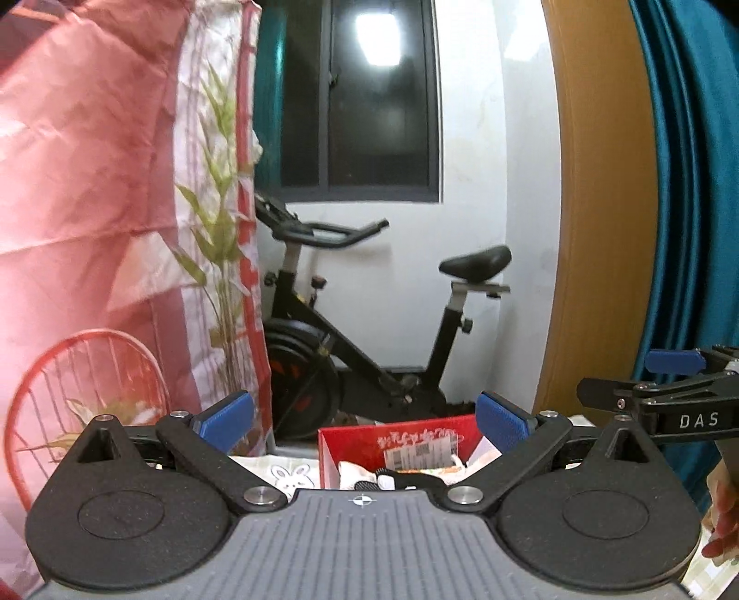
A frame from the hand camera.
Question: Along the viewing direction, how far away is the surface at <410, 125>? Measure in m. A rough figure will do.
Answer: Around 1.36 m

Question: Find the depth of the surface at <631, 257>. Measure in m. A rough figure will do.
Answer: Around 0.70 m

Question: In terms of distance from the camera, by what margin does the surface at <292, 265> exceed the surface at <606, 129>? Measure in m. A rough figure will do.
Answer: Around 0.53 m

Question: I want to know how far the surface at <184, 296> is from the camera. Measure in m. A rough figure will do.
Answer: Around 0.69 m

